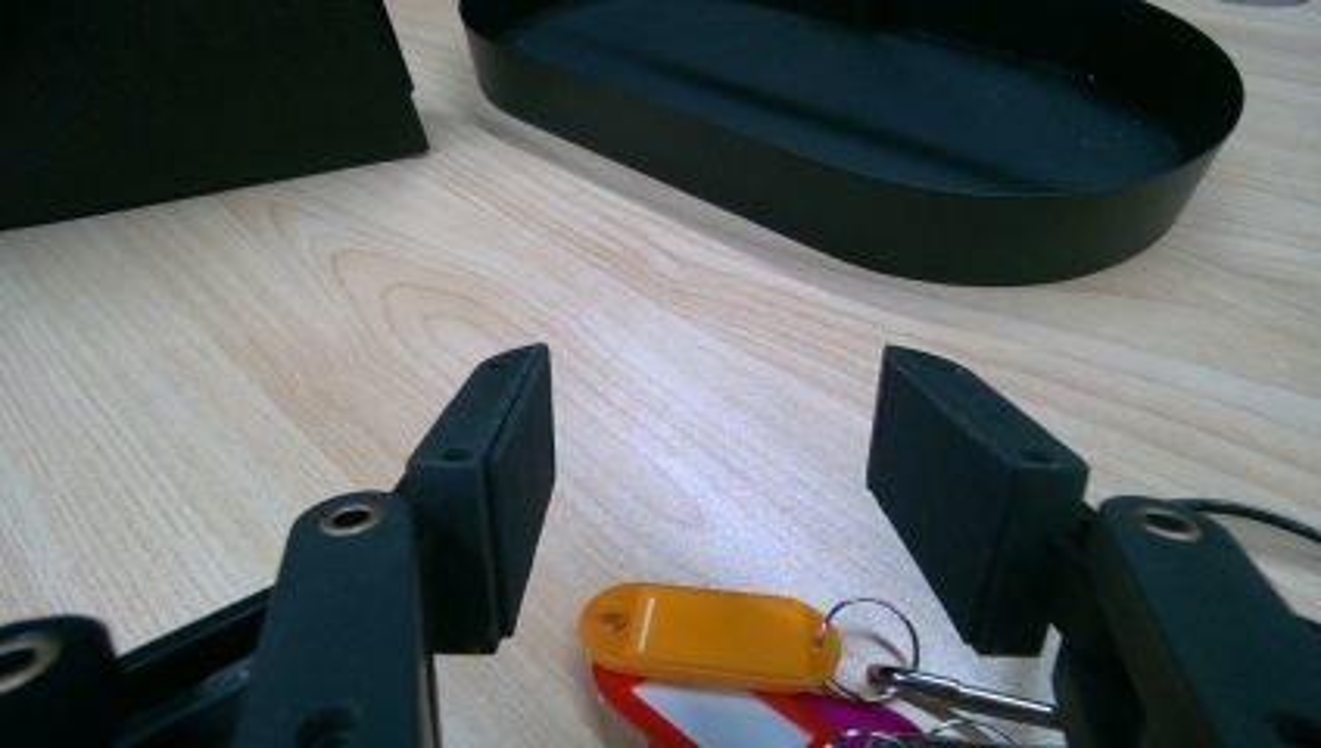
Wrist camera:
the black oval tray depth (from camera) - 23.7 cm.
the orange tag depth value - 12.3 cm.
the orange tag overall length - 4.7 cm.
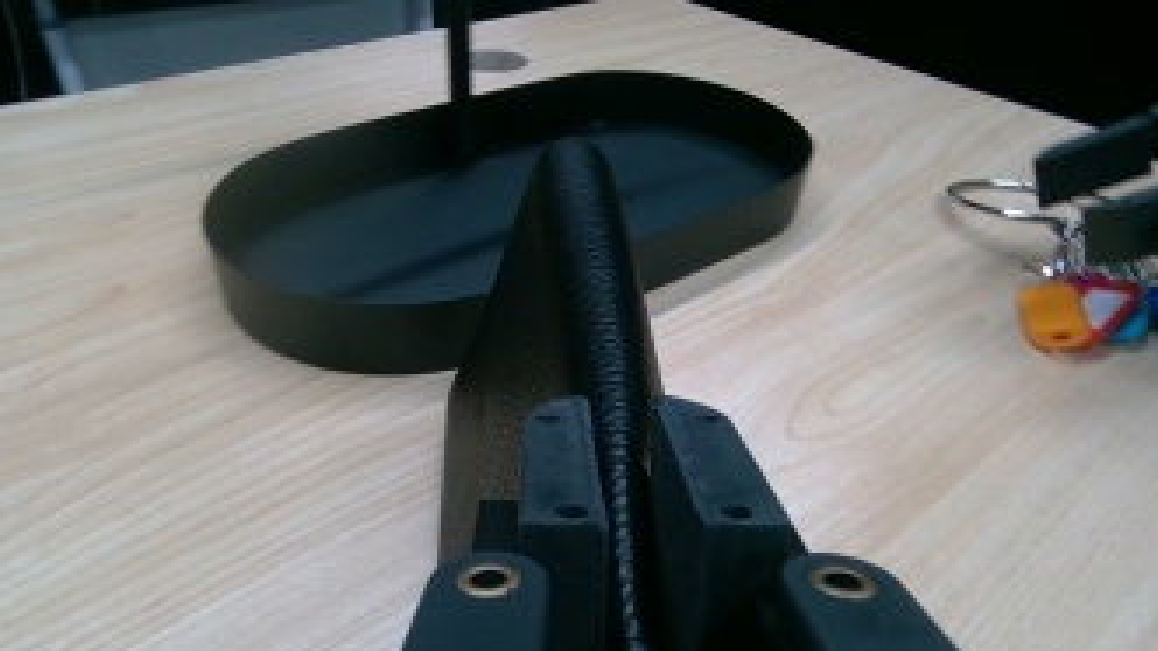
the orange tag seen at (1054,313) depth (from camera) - 30.8 cm.
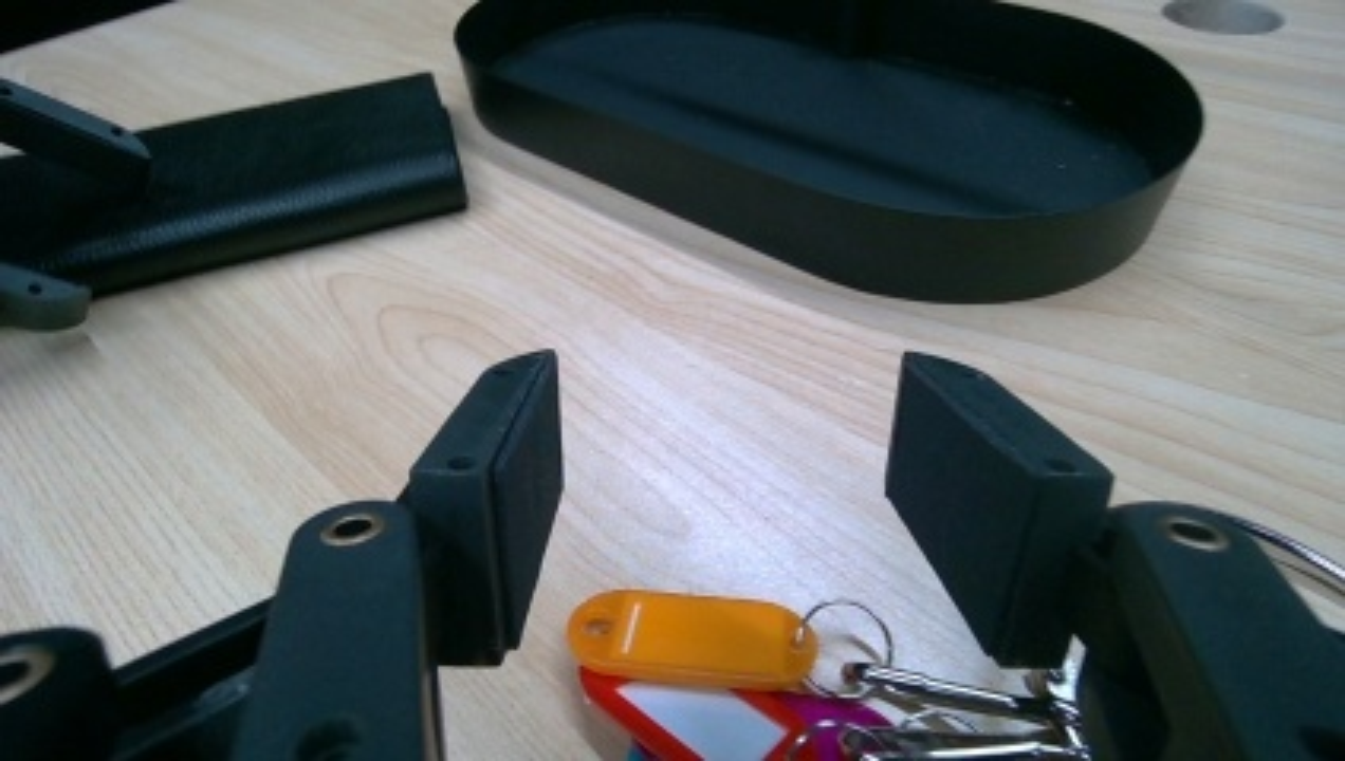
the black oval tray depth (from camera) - 25.7 cm.
